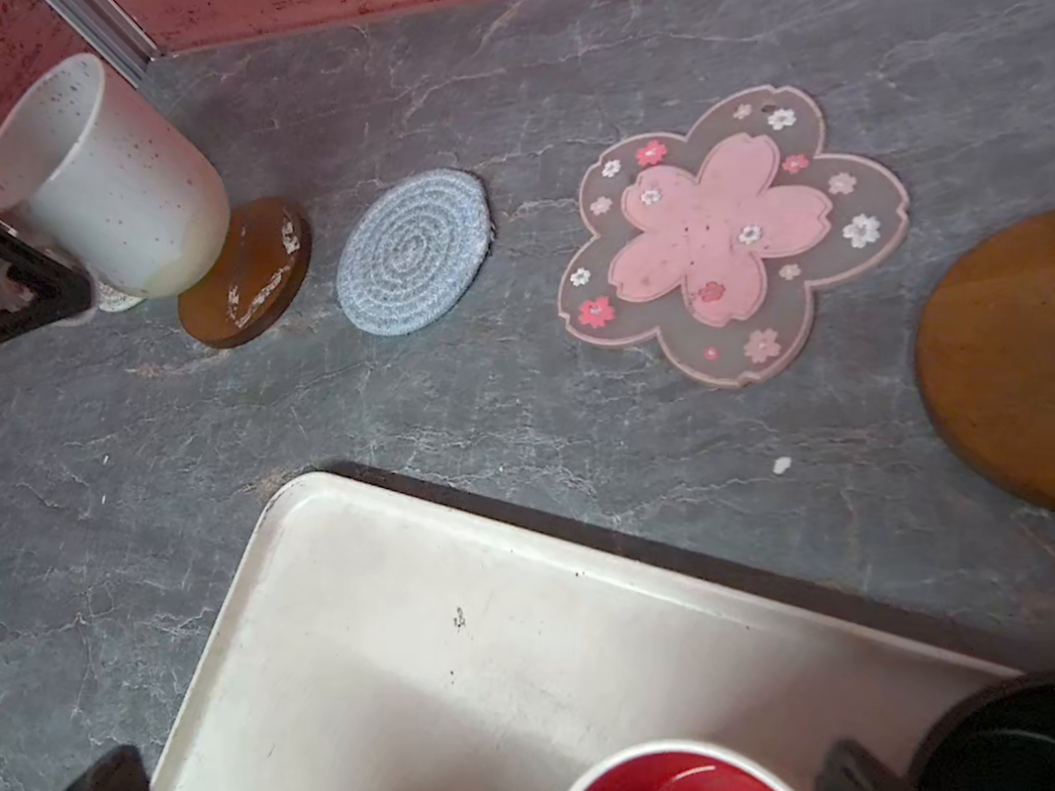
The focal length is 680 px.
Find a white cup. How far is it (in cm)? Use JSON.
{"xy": [95, 176], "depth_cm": 33.4}
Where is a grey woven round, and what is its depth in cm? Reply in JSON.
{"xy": [418, 243], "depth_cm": 40.9}
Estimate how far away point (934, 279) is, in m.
0.276
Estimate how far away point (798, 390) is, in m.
0.283
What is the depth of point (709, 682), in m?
0.253
